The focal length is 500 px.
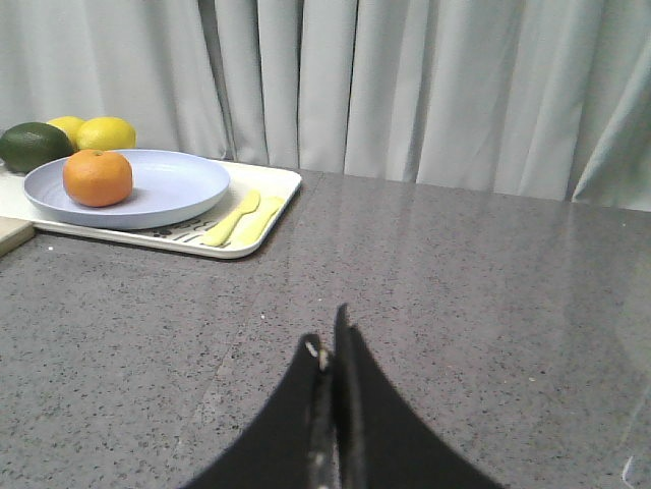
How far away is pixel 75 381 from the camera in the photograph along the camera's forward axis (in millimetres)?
334

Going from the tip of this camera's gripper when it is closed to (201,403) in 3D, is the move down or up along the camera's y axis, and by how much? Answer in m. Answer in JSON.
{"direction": "down", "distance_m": 0.078}

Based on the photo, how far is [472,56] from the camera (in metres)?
0.676

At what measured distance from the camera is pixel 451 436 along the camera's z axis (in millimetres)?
319

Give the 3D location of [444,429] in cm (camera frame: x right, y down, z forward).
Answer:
(7.8, 12.6, 32.4)

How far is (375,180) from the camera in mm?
755

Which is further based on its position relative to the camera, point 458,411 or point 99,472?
point 458,411

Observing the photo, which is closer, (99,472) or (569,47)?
(99,472)

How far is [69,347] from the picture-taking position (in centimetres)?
36.2

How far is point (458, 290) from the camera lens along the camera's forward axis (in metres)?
0.482

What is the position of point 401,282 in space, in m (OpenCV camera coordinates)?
(0.077, 0.049, 0.488)

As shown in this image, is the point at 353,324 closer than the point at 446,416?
No

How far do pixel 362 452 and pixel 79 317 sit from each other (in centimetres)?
38.0

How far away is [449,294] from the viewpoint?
473mm

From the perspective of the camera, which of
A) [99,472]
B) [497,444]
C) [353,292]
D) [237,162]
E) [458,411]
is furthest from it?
[237,162]

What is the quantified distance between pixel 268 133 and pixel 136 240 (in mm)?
341

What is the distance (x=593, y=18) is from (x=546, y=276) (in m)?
0.342

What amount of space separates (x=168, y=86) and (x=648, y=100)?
675mm

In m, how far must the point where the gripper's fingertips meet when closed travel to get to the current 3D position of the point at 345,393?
0.029

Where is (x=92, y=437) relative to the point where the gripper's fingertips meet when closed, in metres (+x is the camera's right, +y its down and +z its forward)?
(-0.138, 0.088, 0.179)

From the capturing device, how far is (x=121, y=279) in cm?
44.6

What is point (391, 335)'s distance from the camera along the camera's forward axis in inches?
16.06

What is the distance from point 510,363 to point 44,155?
597 millimetres

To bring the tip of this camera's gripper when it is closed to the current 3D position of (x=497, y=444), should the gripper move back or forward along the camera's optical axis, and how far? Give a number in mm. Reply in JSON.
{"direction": "forward", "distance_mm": 199}

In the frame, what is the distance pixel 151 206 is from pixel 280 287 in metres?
0.229

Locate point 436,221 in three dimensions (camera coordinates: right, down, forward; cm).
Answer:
(14.5, -1.4, 63.2)

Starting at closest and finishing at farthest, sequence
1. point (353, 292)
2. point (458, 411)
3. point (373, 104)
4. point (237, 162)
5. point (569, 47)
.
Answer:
point (458, 411), point (353, 292), point (569, 47), point (373, 104), point (237, 162)
